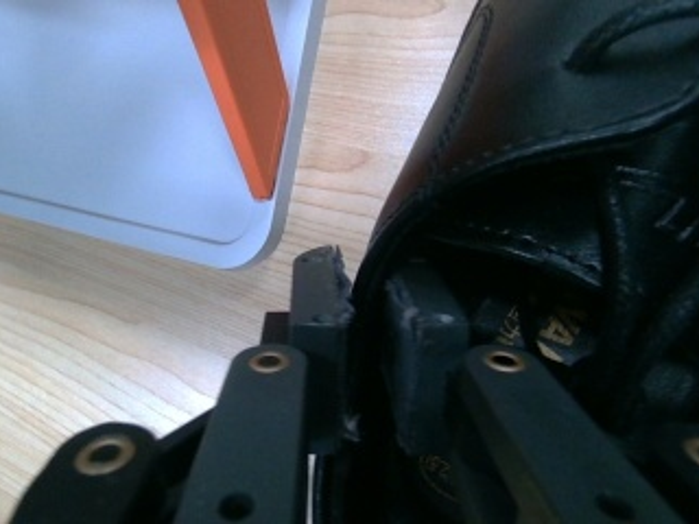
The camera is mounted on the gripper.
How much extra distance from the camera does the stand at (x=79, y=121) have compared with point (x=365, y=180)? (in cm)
about 3.0 cm

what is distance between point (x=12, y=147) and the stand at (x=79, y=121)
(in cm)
about 4.6 cm

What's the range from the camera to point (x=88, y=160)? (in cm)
about 20.6 cm

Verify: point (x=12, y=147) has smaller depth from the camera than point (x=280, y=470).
nope

